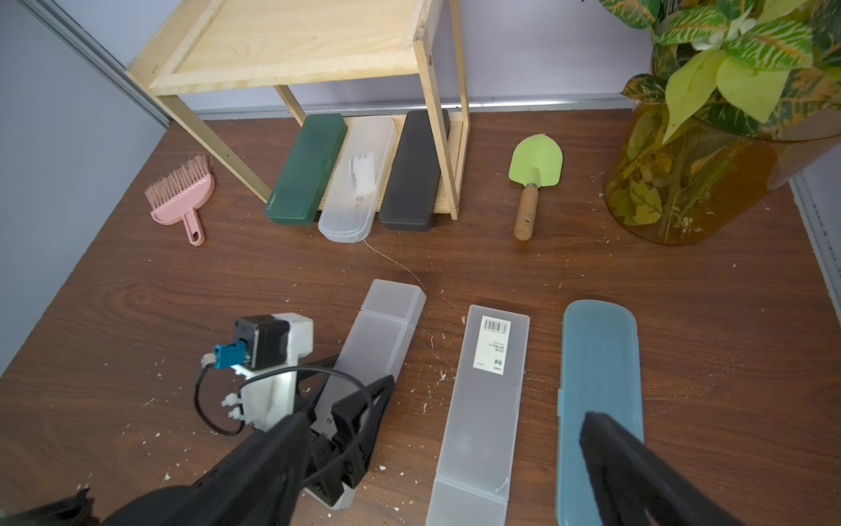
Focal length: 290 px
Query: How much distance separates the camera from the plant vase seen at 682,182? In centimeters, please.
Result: about 30.4 centimeters
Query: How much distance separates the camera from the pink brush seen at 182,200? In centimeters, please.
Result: about 56.9 centimeters
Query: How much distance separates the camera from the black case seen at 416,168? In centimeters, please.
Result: about 43.9 centimeters
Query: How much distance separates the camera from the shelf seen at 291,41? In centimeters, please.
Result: about 28.4 centimeters
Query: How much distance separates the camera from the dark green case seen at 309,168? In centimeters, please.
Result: about 48.1 centimeters
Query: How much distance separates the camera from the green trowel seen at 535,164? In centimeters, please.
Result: about 44.8 centimeters
